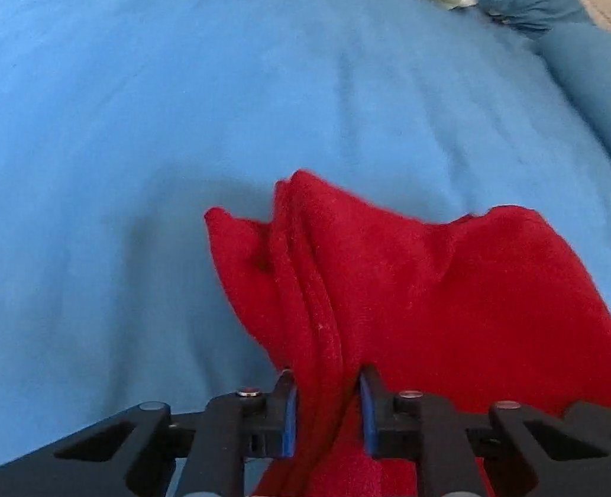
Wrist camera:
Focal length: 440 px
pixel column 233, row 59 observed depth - 14 inches
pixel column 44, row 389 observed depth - 6 inches
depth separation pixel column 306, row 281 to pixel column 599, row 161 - 18 inches
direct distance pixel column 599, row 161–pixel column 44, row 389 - 31 inches
